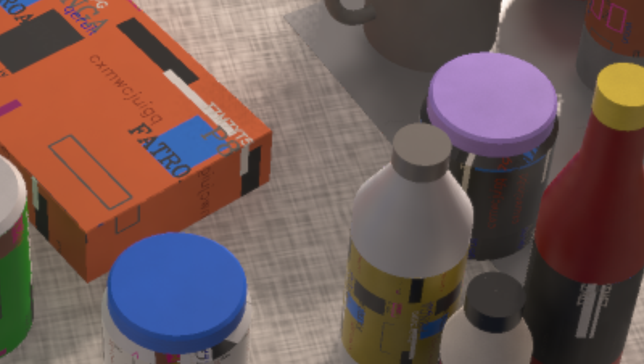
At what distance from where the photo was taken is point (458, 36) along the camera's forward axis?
52.09 inches

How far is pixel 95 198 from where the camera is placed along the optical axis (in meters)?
1.193

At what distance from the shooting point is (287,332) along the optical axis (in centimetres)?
119.4

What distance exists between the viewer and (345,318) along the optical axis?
1.155m

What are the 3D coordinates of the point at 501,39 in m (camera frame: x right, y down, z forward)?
(0.118, -0.094, 1.369)

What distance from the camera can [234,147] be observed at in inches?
48.31

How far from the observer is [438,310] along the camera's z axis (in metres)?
1.122

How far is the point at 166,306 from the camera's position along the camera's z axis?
3.535ft

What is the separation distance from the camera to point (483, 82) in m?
1.191

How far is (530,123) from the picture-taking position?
1.171m
